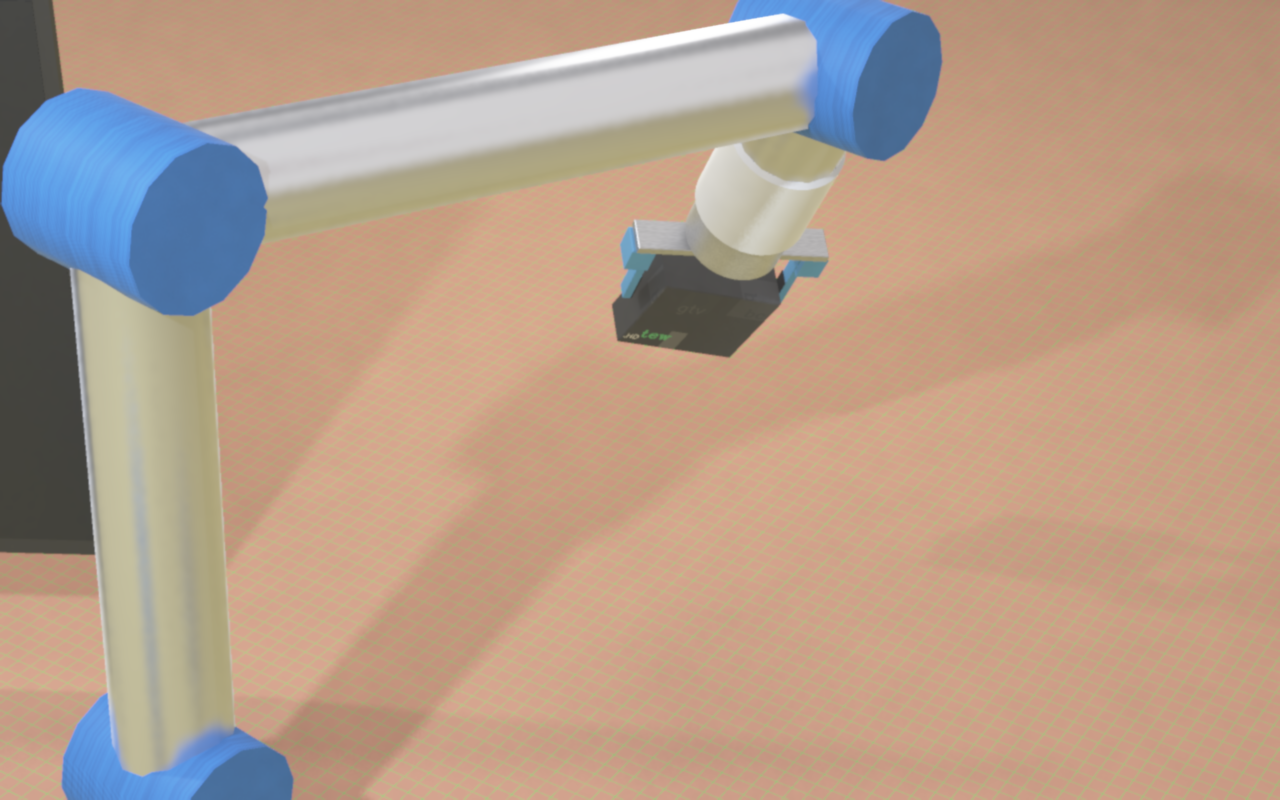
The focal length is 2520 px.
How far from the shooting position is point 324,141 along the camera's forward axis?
123.5cm

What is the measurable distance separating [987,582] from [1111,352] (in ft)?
1.11

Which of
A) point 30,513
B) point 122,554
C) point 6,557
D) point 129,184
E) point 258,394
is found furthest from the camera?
point 258,394

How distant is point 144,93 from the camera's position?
2391 millimetres

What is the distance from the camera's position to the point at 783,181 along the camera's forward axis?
1471 millimetres

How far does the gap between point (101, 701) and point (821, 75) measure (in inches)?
20.71

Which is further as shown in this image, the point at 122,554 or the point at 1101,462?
the point at 1101,462

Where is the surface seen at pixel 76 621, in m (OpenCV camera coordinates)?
(-0.377, 0.148, 1.684)

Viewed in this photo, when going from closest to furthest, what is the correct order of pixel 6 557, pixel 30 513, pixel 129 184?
pixel 129 184 < pixel 30 513 < pixel 6 557

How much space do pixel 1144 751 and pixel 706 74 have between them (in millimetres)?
533

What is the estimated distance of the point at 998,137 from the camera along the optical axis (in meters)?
2.32

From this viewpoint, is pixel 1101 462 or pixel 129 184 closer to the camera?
pixel 129 184

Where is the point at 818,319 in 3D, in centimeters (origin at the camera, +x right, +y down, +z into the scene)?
(14.4, -6.5, 203.2)

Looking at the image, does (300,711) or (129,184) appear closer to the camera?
(129,184)

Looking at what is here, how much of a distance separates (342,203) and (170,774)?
1.083 ft

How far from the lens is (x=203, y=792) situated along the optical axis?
133.9cm

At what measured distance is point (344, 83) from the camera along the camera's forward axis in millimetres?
2412

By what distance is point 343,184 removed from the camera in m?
1.24

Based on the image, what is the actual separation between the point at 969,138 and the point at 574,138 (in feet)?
3.50

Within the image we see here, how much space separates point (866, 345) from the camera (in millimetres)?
1997

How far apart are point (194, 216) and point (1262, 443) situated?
974 millimetres

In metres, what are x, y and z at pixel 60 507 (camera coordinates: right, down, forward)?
(-0.355, 0.066, 1.543)

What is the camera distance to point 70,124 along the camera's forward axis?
1.20 meters
